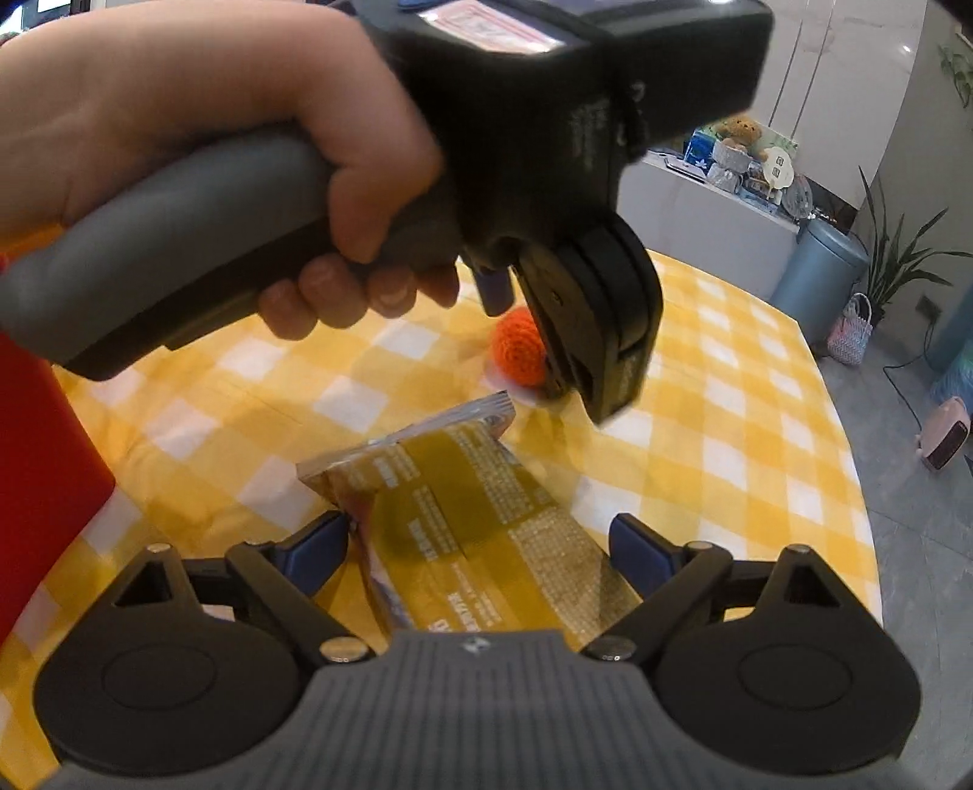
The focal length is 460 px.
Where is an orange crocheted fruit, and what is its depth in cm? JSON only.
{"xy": [518, 347], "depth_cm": 20.9}
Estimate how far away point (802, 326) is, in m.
1.16
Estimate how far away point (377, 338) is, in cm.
23.1
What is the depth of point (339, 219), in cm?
8.1
